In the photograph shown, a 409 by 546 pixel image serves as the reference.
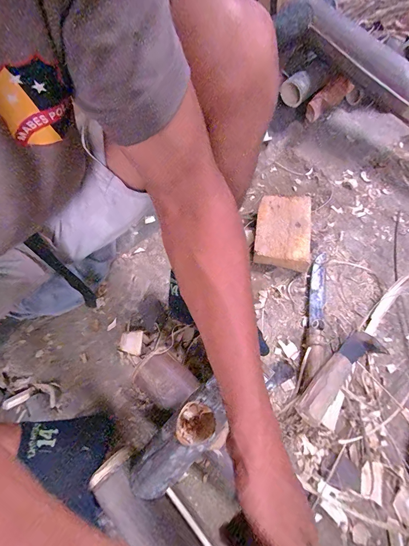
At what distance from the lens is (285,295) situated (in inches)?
24.01

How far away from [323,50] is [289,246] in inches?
20.66

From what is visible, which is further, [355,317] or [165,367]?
[355,317]

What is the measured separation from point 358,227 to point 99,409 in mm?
669

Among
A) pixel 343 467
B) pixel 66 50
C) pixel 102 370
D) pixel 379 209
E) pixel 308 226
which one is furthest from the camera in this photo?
pixel 379 209

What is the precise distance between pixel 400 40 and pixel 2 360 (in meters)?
1.277

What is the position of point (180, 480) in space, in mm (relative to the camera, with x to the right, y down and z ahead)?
(-39, 340, 473)

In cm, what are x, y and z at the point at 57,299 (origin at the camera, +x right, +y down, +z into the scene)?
(-28.1, 5.1, 55.3)

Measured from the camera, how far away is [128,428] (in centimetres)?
50.7

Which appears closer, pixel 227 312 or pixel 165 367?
pixel 227 312

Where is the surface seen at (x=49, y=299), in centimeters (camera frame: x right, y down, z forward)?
(-29.4, 5.0, 54.7)

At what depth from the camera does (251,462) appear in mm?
235

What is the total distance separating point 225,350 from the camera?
0.259 metres

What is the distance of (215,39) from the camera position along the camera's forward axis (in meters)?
0.285

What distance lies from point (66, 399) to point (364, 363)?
0.555m

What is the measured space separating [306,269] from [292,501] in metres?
0.445

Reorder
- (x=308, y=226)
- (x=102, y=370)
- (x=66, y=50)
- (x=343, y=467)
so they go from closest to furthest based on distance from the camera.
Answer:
1. (x=66, y=50)
2. (x=343, y=467)
3. (x=102, y=370)
4. (x=308, y=226)

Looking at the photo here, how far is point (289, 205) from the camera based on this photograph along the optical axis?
2.132 ft

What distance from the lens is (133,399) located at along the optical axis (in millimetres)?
530

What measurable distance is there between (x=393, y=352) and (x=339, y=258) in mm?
212

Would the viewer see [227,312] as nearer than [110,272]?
Yes

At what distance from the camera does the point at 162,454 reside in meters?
0.419

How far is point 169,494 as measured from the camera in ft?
1.387
